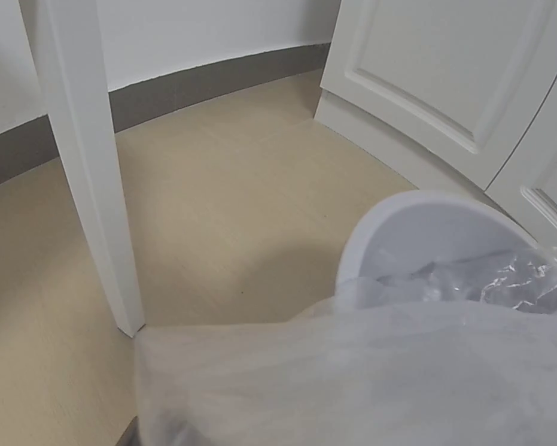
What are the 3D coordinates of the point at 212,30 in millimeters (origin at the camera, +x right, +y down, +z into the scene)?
(-117, -429, 626)

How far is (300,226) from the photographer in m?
0.509

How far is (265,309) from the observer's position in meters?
0.389

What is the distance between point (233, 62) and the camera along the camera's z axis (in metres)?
0.732

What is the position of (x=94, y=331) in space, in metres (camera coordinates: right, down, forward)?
(-0.206, 0.127, 0.299)

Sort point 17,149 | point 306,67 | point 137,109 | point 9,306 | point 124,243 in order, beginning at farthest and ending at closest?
point 306,67 → point 137,109 → point 17,149 → point 9,306 → point 124,243

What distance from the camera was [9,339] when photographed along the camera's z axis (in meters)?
0.251

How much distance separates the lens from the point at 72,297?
317mm

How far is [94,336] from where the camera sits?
296mm

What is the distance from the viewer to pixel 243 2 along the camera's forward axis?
646mm

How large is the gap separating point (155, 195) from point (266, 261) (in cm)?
20.9

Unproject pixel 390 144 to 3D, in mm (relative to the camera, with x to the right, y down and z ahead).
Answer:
(246, -166, 683)

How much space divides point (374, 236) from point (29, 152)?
0.562m

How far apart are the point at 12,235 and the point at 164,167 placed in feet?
0.944

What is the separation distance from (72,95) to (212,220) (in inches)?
14.05

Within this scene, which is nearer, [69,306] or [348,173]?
[69,306]

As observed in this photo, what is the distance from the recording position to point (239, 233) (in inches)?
18.32

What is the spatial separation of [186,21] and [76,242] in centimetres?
49.6

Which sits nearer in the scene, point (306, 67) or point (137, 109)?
point (137, 109)

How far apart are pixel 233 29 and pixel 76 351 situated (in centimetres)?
73.4

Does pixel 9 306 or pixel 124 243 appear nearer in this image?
pixel 124 243

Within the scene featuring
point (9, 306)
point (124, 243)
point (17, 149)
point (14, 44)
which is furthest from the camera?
point (17, 149)

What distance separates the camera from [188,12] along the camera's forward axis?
551mm
